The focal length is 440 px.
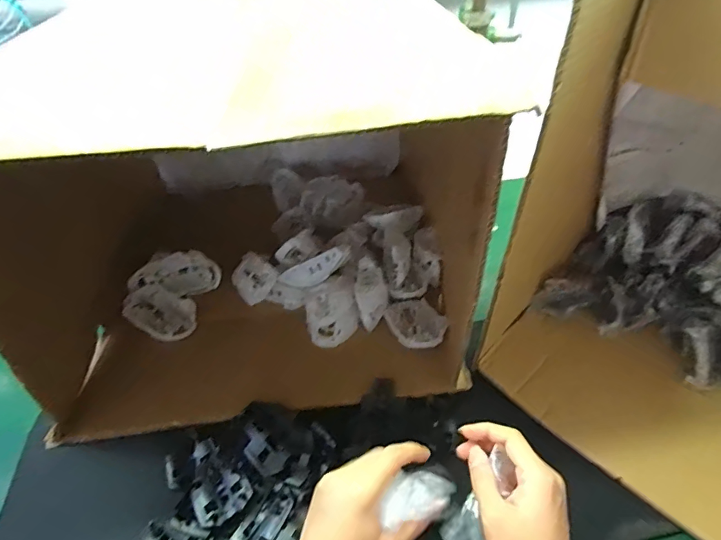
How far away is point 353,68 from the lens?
101.3 centimetres

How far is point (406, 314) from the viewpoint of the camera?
634 millimetres

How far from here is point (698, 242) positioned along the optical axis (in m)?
0.550

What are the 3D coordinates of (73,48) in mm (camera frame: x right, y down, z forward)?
(-375, -292, 605)

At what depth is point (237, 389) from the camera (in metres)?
0.722

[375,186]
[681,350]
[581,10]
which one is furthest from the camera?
[375,186]

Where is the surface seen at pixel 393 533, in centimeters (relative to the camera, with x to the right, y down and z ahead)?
(2.7, 20.9, 34.9)

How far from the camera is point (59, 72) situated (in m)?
0.584

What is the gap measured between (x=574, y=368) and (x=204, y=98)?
785mm

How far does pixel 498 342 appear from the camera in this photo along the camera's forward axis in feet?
1.867

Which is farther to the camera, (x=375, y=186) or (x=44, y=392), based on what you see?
(x=375, y=186)

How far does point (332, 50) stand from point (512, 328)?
72.4 centimetres

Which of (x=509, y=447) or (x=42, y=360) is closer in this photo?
(x=509, y=447)

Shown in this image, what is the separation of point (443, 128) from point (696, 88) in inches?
20.03

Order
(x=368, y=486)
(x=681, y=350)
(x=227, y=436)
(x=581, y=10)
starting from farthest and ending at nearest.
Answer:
1. (x=681, y=350)
2. (x=227, y=436)
3. (x=368, y=486)
4. (x=581, y=10)

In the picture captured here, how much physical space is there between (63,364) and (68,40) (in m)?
0.411

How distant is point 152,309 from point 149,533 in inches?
12.27

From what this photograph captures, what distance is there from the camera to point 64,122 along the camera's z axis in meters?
0.605

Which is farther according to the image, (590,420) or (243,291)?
(243,291)

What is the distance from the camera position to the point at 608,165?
559 mm

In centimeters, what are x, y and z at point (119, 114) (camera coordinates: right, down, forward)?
(-36.8, -23.8, 70.1)

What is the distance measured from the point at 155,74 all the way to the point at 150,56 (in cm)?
2.9

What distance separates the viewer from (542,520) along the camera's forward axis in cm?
33.1
